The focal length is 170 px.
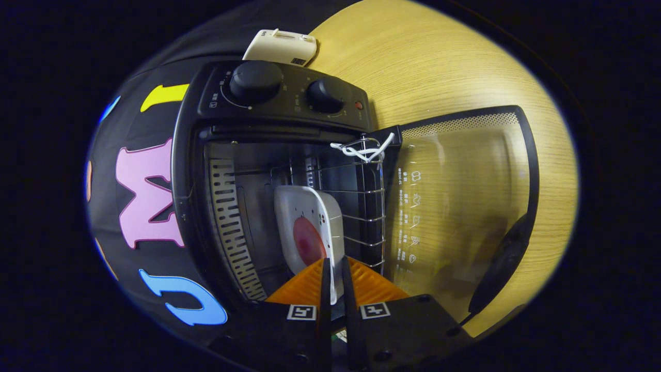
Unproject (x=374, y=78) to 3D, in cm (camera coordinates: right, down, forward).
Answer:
(4.8, -16.2, 15.8)

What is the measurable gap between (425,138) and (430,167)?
0.103 ft

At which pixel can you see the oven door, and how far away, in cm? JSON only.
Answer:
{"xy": [465, 207], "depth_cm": 11.4}

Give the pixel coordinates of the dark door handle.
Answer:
(503,263)

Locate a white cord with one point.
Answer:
(361, 149)

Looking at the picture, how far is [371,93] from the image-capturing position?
0.556ft

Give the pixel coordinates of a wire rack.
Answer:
[361, 207]

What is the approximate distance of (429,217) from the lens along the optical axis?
143mm

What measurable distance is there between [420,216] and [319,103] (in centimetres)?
14.8

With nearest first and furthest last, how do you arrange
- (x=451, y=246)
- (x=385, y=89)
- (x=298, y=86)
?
(x=298, y=86)
(x=451, y=246)
(x=385, y=89)

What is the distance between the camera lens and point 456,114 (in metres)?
0.103

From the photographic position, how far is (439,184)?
131mm

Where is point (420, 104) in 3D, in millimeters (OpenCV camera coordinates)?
(84, -99, 129)

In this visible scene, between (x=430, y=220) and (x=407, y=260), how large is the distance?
0.209 feet

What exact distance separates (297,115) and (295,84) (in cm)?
3.2

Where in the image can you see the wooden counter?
[439,56]

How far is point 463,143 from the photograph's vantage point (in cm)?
10.6

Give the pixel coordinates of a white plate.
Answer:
[291,204]

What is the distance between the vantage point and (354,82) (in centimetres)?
18.3

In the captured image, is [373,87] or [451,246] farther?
[373,87]

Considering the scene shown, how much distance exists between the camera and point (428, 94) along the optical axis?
0.118 metres

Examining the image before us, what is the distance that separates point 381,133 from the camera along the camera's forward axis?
14.3cm

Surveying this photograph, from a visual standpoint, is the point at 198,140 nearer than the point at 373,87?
Yes
